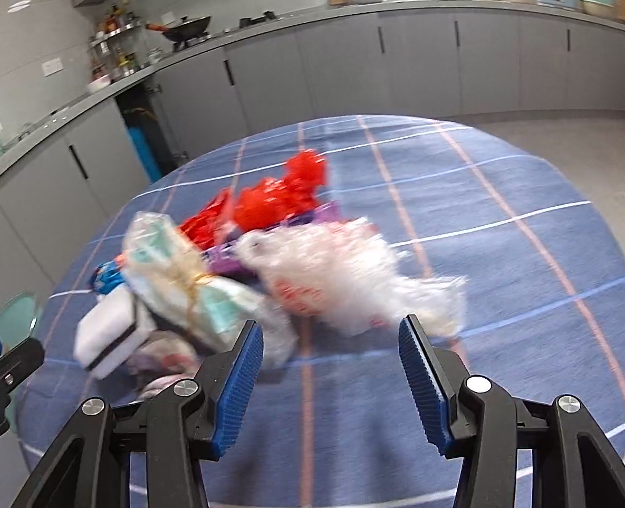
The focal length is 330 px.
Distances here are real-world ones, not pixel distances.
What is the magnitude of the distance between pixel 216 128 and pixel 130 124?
1.794 ft

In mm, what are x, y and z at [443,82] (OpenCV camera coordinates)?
(715, -946, 1514)

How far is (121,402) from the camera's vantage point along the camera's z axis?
18.7 centimetres

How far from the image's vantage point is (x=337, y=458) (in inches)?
5.51

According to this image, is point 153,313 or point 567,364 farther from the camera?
point 153,313

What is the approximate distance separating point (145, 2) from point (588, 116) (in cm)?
323.5

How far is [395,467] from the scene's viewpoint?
12.9 cm

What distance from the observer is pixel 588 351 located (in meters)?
0.132

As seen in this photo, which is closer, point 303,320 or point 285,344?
point 285,344

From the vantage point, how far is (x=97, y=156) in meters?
1.057

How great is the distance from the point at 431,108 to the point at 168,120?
1513mm

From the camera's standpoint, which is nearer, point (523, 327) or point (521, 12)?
point (523, 327)

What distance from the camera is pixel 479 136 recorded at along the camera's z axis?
0.340m

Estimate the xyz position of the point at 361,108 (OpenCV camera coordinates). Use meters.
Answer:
(0.263, -0.794, 1.644)

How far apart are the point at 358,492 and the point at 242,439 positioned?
71mm

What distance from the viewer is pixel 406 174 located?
0.318 metres

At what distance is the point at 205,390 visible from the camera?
79 mm
